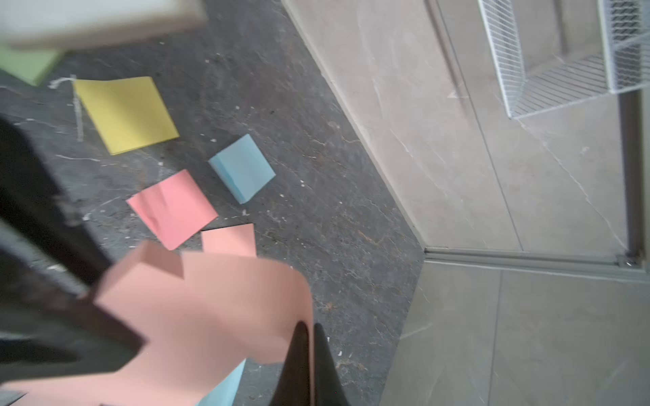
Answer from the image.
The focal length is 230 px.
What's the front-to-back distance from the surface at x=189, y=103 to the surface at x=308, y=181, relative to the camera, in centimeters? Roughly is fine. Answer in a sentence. From the camera, the surface at x=308, y=181 is more distant than the surface at x=189, y=103 by 12 centimeters.
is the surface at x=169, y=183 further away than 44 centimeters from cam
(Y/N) N
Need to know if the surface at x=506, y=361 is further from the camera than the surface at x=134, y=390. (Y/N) Y
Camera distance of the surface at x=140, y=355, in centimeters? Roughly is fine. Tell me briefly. The depth of the surface at x=140, y=355 is 9 centimeters.
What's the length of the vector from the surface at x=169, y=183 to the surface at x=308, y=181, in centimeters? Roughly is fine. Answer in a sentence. The 3D distance between the surface at x=169, y=183 and the surface at x=308, y=181 comes to 23 centimeters.
